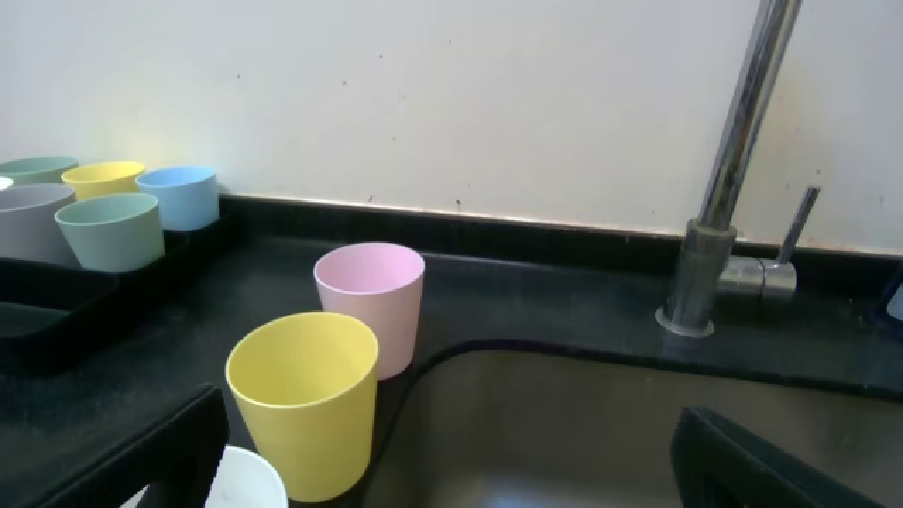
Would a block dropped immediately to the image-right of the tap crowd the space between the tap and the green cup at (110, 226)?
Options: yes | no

no

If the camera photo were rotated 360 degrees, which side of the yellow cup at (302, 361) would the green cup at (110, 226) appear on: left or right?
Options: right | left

left

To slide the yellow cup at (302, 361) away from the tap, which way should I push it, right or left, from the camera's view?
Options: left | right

left

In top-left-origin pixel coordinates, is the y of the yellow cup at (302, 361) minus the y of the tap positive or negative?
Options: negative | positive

positive

